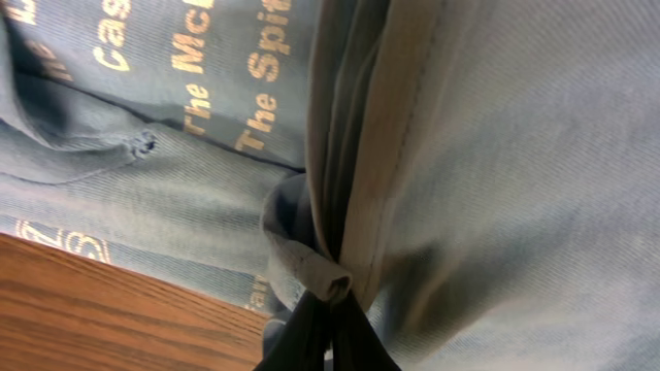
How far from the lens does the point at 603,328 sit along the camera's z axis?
98 millimetres

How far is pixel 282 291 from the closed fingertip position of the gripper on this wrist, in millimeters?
17

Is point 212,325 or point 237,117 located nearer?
point 237,117

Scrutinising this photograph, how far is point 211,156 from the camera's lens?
0.099 meters

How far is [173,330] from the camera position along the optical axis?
0.476 feet

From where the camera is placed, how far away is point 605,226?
0.089 m

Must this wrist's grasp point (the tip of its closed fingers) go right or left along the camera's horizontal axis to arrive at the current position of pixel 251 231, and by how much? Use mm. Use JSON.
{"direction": "left", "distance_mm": 24}

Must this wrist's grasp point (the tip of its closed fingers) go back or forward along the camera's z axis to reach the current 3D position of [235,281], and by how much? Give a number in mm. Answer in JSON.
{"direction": "forward", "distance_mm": 28}

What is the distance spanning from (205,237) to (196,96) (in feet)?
0.147

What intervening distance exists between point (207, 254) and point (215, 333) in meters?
0.050

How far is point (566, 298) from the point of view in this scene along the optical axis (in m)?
0.096

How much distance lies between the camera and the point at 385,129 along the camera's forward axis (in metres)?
0.086

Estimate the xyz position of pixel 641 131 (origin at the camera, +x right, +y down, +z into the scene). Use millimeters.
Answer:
(78, -13, 82)

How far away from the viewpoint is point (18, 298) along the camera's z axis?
0.147m

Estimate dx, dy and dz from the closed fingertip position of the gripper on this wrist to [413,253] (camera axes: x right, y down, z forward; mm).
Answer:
(26, -14, 6)

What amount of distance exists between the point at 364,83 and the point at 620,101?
61 mm

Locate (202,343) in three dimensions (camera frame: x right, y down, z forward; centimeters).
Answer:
(-5.5, 7.0, 14.6)

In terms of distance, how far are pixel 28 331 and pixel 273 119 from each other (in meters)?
0.161

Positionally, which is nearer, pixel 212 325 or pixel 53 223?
pixel 53 223

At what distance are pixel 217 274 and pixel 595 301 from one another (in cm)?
12.0

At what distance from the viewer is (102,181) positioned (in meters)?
0.099

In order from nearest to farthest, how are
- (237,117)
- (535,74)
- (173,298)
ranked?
(535,74)
(237,117)
(173,298)

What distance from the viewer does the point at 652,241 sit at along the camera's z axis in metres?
0.089

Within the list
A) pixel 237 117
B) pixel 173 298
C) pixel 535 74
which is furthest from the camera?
pixel 173 298

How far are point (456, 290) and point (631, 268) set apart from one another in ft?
0.150

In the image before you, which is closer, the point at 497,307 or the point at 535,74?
the point at 535,74

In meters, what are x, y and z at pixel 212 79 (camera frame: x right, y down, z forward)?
(-0.031, -0.028, 0.091)
